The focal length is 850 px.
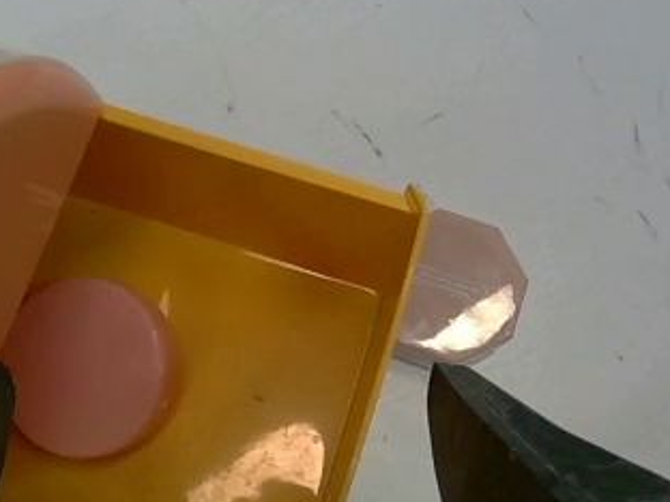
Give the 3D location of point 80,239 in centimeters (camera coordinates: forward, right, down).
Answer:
(27.9, -8.6, -0.4)

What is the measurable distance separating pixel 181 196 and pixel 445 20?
22.4 cm

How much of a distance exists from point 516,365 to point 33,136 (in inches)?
10.08

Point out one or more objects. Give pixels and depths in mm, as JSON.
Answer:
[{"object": "round pink compact", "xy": [93, 372], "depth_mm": 249}]

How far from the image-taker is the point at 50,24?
415mm

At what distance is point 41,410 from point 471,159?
24.2cm

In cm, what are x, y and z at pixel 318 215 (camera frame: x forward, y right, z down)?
(23.5, -0.5, -1.0)

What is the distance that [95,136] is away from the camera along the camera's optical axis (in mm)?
237

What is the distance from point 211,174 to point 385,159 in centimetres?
18.3

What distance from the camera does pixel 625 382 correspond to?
1.261ft

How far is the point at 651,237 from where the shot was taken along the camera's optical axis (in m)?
0.41

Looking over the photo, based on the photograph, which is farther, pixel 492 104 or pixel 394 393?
pixel 492 104

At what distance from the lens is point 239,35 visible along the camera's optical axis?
16.56 inches

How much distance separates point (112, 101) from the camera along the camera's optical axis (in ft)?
1.33

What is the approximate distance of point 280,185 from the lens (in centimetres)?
22.6

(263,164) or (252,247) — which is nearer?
(263,164)

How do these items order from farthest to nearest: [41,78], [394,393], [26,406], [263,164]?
[394,393] → [26,406] → [263,164] → [41,78]

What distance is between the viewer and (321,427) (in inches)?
10.31
